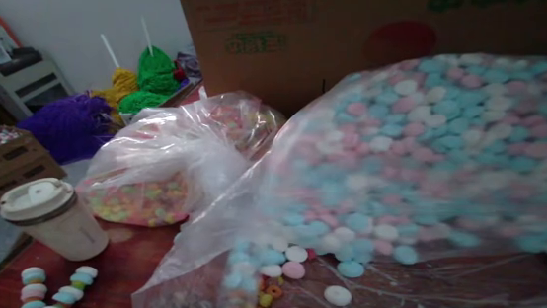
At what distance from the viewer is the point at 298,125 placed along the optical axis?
0.468 meters

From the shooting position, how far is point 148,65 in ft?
6.006

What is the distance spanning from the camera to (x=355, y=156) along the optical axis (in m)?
0.449

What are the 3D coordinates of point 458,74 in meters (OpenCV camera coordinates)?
(0.232, -0.130, 0.499)

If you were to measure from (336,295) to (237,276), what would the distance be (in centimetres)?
10.8

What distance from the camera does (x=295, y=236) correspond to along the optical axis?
0.383 meters

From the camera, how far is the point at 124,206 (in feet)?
1.521

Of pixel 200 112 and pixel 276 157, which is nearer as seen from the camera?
pixel 276 157

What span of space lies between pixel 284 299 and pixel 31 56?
2637 mm

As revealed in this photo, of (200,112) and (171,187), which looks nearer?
(171,187)

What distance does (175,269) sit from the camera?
0.283 m

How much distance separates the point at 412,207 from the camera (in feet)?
1.410

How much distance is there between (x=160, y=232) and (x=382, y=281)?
0.990ft

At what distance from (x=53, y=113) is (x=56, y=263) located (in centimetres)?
188.7

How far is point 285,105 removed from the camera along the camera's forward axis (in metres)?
0.684

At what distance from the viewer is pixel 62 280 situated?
34.7 cm

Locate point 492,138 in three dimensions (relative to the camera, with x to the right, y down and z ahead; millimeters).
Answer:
(261, -19, 460)

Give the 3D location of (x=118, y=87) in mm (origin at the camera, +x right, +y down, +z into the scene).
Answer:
(-947, -535, 1891)

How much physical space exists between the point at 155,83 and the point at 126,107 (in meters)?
0.236

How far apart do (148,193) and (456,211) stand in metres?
0.418
